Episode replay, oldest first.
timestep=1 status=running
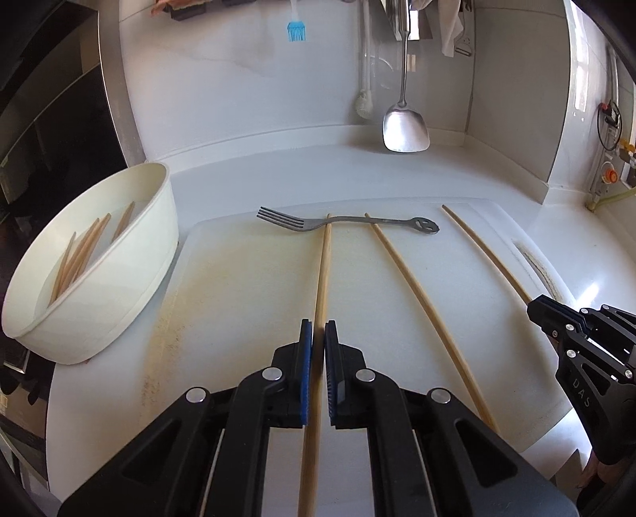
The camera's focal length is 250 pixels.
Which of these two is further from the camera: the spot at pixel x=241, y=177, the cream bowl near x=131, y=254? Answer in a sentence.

Measured from the camera, the farther of the spot at pixel x=241, y=177 and the cream bowl near x=131, y=254 is the spot at pixel x=241, y=177.

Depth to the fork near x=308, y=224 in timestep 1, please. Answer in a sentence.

From where the picture was taken, the fork near x=308, y=224 in timestep 1 is about 234 millimeters away.

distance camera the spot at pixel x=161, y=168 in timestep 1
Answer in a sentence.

Along the camera's viewing axis, the spot at pixel x=161, y=168 in timestep 1 is 235 millimeters out.

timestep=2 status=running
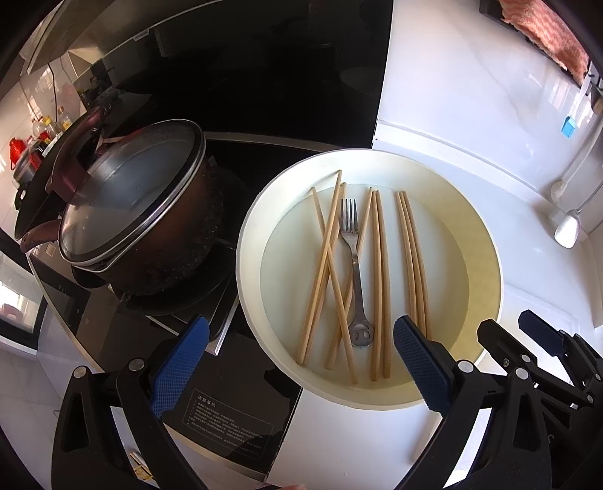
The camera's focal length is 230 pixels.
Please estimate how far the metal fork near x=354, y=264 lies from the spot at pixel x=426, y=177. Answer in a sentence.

The metal fork near x=354, y=264 and the spot at pixel x=426, y=177 are 154 millimeters apart.

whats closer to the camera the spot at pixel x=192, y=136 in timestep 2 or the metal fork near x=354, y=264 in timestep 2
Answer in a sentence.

Between the spot at pixel x=192, y=136 in timestep 2 and the metal fork near x=354, y=264 in timestep 2, the one closer to the camera is the spot at pixel x=192, y=136 in timestep 2.

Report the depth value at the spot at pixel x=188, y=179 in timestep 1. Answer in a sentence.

The camera sees the spot at pixel x=188, y=179 in timestep 1 at a depth of 378 millimeters.

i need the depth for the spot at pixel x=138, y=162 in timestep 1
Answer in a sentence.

From where the picture was taken, the spot at pixel x=138, y=162 in timestep 1 is about 361 millimeters away.

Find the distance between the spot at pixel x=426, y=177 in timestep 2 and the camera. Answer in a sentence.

Measured from the camera, the spot at pixel x=426, y=177 in timestep 2 is 262 millimeters away.

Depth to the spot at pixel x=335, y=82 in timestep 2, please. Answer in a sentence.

The camera sees the spot at pixel x=335, y=82 in timestep 2 at a depth of 269 millimeters.

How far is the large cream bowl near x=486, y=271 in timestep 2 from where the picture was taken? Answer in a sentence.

The large cream bowl near x=486, y=271 in timestep 2 appears at a camera distance of 209 millimeters.

